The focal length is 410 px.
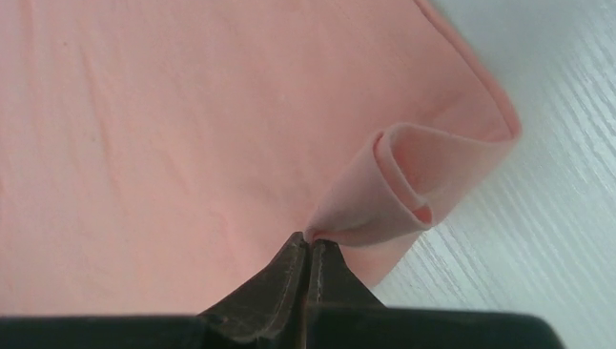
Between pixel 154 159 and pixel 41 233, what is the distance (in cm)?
14.7

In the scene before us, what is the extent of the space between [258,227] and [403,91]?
0.106m

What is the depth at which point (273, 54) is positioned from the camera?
0.638 ft

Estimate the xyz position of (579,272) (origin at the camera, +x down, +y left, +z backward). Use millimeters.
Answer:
(39, -108, -156)

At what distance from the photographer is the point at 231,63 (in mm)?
206

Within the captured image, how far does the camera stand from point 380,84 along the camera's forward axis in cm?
17.5

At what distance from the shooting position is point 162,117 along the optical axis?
23.6cm

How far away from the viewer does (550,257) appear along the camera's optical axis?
160 mm

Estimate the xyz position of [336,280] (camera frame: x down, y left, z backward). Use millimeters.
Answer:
(25, -7, -95)

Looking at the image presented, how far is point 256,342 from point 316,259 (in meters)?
0.066

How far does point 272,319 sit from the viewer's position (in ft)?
0.237

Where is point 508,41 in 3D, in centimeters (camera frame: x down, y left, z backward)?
(-4.9, -7.4, -15.0)

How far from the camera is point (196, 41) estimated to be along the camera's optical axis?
212 mm

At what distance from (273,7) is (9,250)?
0.318 meters

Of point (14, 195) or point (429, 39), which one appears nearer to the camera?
point (429, 39)

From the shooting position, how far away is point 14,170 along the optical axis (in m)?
0.316

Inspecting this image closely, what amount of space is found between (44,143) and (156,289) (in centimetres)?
12.9

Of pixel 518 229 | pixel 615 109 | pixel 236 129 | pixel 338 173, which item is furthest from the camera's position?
pixel 236 129

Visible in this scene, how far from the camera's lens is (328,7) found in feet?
0.581

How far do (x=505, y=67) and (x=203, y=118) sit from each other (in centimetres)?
14.8

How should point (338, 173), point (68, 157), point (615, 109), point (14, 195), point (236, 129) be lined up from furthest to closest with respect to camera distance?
point (14, 195)
point (68, 157)
point (236, 129)
point (338, 173)
point (615, 109)

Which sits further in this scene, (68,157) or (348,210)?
(68,157)

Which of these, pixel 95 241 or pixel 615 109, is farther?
pixel 95 241
